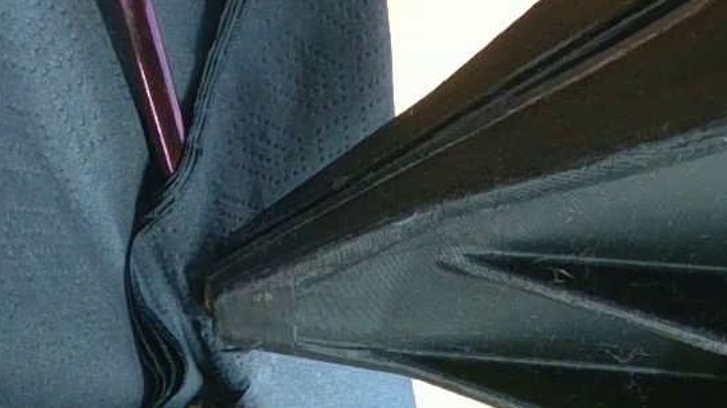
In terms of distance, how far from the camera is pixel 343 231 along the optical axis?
107 millimetres

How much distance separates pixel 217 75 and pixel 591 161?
52mm

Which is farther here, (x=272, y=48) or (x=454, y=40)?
(x=454, y=40)

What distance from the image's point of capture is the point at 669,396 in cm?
12.1

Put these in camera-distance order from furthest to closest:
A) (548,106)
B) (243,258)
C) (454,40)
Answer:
(454,40) > (243,258) > (548,106)

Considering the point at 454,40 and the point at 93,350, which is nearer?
the point at 93,350

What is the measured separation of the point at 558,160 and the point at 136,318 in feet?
0.199

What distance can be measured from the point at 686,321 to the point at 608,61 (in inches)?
1.25

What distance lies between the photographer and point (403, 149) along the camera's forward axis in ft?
0.362

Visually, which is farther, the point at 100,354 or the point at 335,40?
the point at 335,40

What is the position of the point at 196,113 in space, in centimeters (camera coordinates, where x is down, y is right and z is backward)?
(-1.2, -2.2, -11.7)

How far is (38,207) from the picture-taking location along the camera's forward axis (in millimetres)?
100

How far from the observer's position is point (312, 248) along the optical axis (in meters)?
0.109

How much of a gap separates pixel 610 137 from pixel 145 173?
5.8cm

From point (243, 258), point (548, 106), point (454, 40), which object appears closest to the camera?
point (548, 106)

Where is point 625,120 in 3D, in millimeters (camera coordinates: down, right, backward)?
(-8, 24, -89)

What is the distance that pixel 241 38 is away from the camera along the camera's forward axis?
12.2 centimetres

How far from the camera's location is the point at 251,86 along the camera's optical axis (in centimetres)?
12.5

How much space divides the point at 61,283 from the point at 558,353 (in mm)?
66

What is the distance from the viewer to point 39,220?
0.100 metres

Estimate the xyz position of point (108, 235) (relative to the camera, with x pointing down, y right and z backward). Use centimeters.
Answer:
(0.4, -3.3, -11.1)

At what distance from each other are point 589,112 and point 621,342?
39mm

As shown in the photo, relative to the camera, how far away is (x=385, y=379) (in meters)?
0.190
